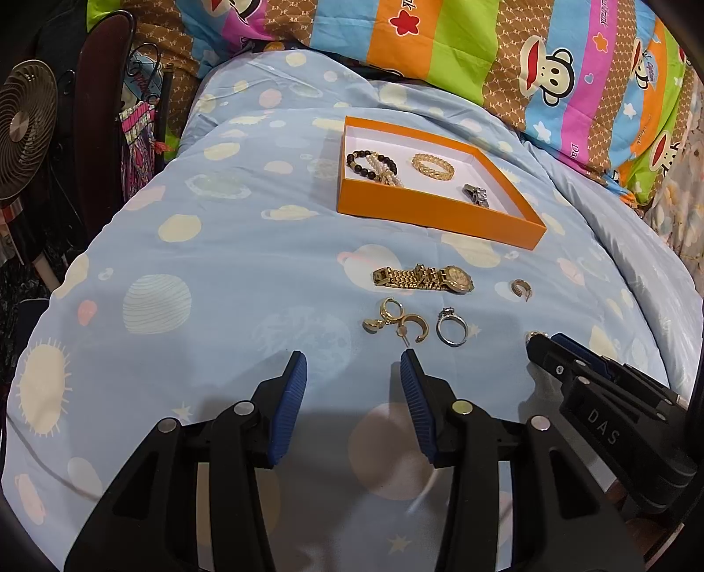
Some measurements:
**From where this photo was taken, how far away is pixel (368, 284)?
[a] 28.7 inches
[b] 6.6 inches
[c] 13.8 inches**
b

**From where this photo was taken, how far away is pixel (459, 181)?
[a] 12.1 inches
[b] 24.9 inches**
a

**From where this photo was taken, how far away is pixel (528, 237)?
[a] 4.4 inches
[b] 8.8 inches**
b

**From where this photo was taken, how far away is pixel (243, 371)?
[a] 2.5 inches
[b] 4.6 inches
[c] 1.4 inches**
b

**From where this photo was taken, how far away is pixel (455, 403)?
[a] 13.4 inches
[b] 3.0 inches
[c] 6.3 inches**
b

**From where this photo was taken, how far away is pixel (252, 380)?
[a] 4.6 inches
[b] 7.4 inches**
a

